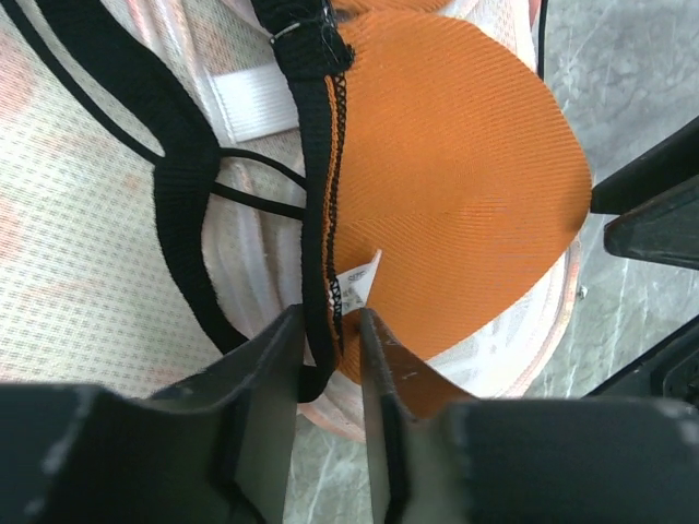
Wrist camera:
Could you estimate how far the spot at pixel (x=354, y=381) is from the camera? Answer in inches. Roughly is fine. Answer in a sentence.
The range from the camera to the spot at pixel (x=354, y=381) is 6 inches.
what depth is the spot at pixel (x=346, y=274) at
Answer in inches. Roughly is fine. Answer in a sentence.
Looking through the camera, the spot at pixel (x=346, y=274) is about 5 inches away.
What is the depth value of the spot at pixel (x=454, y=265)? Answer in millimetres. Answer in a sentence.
The distance between the lens and the spot at pixel (x=454, y=265) is 165 millimetres.
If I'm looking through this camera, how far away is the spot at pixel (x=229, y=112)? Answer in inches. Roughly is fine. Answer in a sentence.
Seen from the camera, the spot at pixel (x=229, y=112) lies at a depth of 6 inches.
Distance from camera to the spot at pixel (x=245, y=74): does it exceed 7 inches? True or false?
False
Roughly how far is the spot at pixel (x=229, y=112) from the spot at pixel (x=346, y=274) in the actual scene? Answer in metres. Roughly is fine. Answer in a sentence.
Measured in 3D, the distance from the spot at pixel (x=229, y=112) to the spot at pixel (x=346, y=274) is 0.07 metres.
